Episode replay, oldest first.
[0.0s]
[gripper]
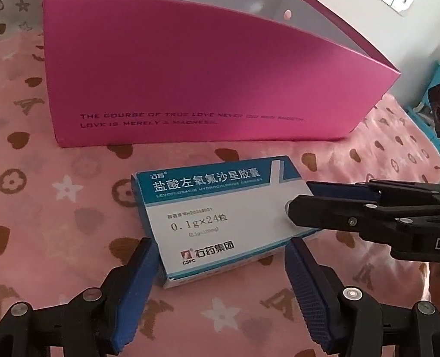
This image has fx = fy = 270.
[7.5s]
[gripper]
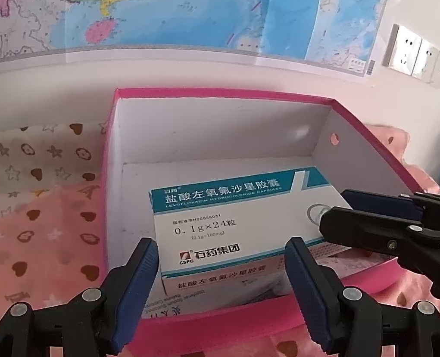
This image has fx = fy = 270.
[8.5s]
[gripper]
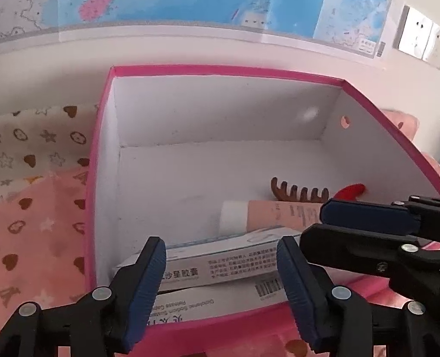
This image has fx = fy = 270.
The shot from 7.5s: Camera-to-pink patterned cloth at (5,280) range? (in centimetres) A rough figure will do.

18

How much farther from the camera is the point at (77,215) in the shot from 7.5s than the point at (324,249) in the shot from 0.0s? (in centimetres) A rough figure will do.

9

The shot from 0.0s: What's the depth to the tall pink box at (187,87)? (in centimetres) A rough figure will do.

16

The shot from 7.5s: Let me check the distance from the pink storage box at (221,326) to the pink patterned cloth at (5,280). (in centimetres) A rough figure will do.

22

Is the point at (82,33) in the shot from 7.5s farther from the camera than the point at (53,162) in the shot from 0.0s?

yes

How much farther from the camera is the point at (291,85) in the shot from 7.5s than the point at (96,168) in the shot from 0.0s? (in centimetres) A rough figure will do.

21

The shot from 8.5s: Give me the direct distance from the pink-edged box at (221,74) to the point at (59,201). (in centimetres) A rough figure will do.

22

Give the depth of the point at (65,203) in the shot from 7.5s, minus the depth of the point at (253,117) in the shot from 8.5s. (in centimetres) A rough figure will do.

-5

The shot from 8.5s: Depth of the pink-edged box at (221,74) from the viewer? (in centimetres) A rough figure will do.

27

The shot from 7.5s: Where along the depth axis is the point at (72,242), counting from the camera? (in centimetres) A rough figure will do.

24

